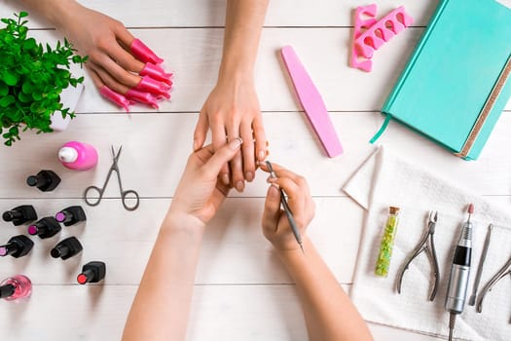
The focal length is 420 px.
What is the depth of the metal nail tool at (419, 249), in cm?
76.7
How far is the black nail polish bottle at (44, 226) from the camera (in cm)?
75.0
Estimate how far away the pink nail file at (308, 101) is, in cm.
78.0
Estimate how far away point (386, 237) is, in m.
0.764
